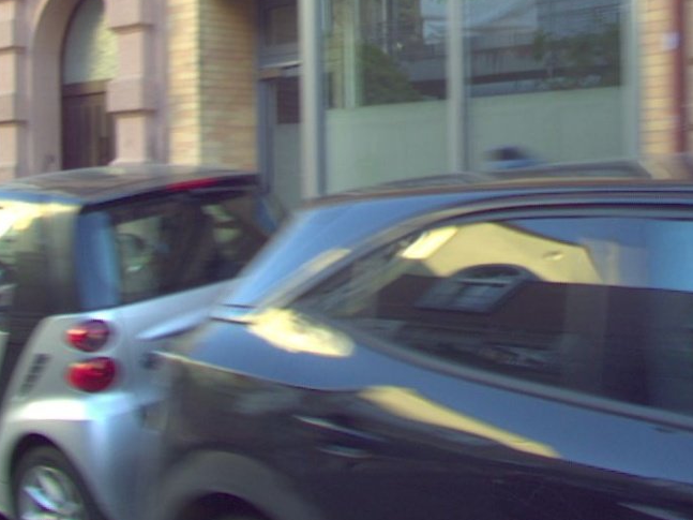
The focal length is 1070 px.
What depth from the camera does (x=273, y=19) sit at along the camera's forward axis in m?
8.80

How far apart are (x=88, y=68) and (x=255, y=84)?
7.36ft

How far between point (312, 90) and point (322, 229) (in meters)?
6.55

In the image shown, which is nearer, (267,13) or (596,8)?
(267,13)

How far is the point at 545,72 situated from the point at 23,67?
6.12 meters

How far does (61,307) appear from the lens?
18.2 ft

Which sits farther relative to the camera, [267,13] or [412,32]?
[412,32]

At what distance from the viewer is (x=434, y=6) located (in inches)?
462

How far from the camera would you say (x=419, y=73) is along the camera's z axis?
11606 mm

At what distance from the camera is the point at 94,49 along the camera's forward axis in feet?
33.9

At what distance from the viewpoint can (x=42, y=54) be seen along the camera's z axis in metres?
10.0

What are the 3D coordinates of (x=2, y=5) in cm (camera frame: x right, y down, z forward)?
(-325, -235, 1011)

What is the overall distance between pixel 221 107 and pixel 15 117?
2494 mm

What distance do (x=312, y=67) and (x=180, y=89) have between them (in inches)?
59.6

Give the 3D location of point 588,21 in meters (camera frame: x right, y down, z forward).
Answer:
(2.85, -2.72, 12.27)

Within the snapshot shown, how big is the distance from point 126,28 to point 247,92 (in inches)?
43.8

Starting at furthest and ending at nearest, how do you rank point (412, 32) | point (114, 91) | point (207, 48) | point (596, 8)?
1. point (596, 8)
2. point (412, 32)
3. point (114, 91)
4. point (207, 48)

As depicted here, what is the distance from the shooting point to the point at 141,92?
28.2 ft

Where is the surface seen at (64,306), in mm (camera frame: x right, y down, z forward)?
(-1444, 220, 5593)

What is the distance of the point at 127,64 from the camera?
881 centimetres

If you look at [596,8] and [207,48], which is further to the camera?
[596,8]

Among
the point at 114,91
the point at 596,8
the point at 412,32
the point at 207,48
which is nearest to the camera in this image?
the point at 207,48

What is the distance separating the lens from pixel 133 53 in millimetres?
8745
